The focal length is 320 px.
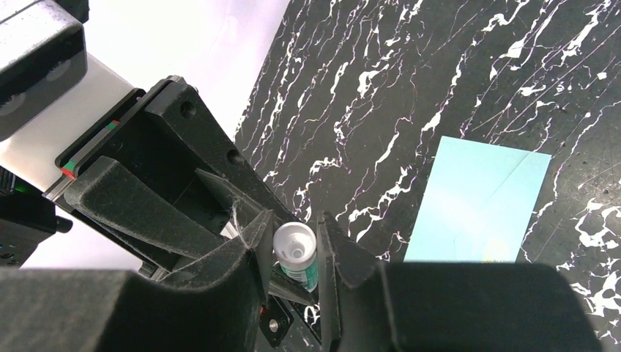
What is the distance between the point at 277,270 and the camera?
16.0 centimetres

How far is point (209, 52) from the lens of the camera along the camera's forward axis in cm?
60.8

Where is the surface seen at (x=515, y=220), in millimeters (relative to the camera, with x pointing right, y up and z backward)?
(205, -41, -316)

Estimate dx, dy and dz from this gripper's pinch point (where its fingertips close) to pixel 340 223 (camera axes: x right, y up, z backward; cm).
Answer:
(5.1, -4.7, -31.5)

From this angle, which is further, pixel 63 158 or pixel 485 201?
pixel 485 201

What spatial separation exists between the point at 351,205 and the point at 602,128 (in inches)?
11.05

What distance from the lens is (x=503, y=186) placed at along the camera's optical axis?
0.327m

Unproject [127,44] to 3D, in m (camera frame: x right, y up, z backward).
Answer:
(-0.304, 0.224, -0.522)

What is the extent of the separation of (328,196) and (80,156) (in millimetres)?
380

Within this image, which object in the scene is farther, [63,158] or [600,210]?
[600,210]

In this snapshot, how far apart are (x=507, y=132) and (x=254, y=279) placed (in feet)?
1.084

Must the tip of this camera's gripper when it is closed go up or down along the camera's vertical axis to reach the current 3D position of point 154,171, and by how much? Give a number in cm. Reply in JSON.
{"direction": "up", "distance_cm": 2.1}

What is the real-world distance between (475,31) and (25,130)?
41.3 cm

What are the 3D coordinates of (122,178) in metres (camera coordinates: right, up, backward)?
(-0.075, 0.000, -0.125)

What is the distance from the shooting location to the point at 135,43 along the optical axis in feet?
1.736

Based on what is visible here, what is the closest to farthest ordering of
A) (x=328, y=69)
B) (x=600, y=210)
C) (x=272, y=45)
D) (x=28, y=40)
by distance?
(x=28, y=40) < (x=600, y=210) < (x=328, y=69) < (x=272, y=45)

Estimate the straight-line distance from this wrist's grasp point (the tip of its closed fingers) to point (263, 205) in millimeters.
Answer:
25

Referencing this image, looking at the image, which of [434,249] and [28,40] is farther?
[434,249]

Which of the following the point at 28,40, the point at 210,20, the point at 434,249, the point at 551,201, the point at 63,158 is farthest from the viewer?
the point at 210,20

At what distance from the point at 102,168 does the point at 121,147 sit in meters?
0.017

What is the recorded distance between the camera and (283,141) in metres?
0.570

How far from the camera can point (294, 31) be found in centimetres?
58.0

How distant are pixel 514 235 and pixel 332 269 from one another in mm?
305

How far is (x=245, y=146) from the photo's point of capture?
64.8 centimetres

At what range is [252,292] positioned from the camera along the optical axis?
9.9 cm

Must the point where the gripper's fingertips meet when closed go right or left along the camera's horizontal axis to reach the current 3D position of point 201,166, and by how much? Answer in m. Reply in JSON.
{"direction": "left", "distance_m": 0.048}

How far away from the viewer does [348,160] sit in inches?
18.38
